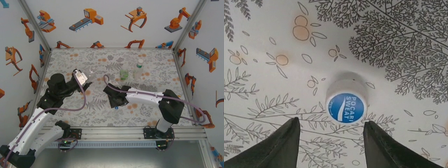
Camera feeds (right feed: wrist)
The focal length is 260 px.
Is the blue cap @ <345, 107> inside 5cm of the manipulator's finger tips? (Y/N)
Y.
